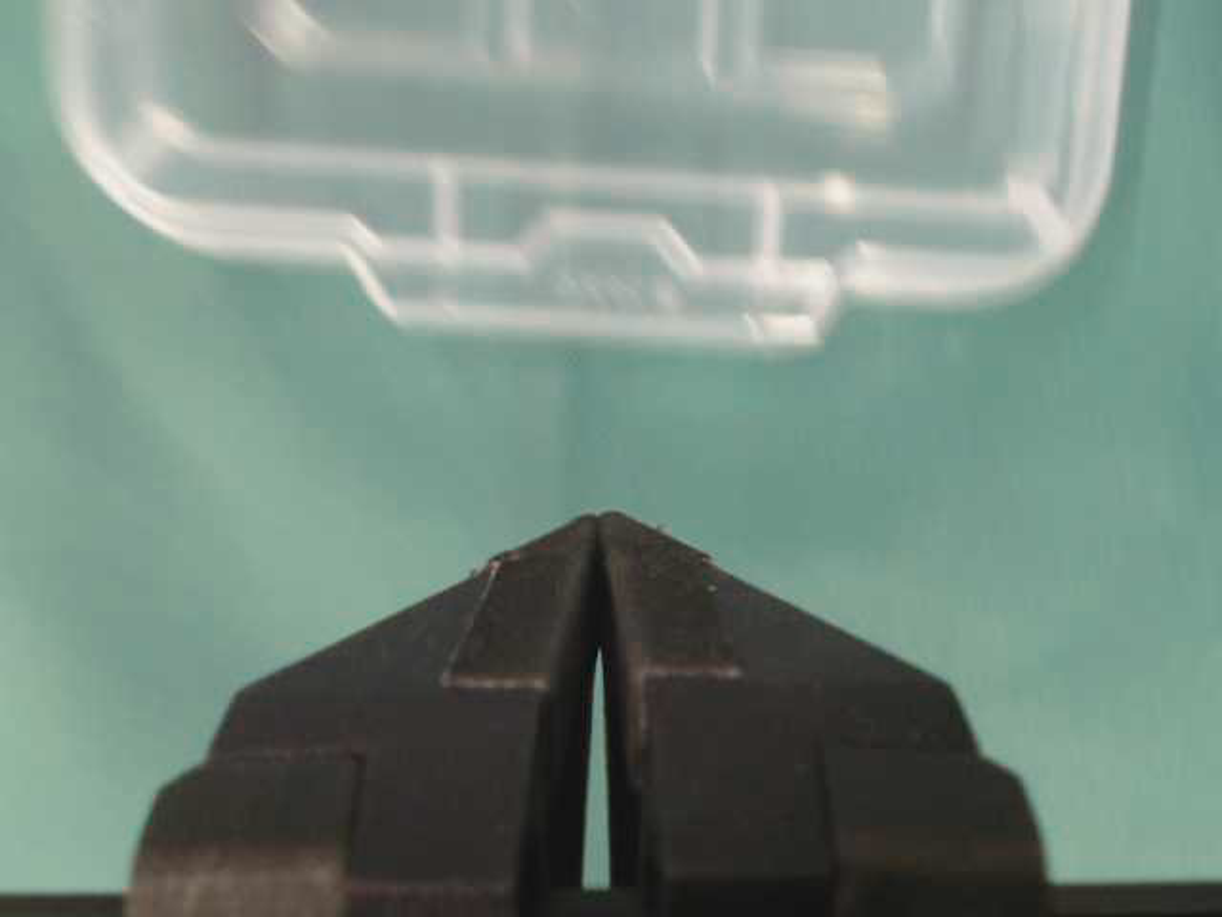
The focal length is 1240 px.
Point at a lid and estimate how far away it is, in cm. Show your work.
Pixel: (690, 170)
Endpoints: (92, 172), (1110, 172)
Span in pixels = 1110 - 92 = 1018 px
Real span ≈ 20.6 cm
Depth = focal length · real span / span in pixels = 1240 · 20.6 / 1018 = 25.1 cm
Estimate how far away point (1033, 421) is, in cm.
26.8
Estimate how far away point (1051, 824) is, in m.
0.292
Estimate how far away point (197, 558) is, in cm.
25.8
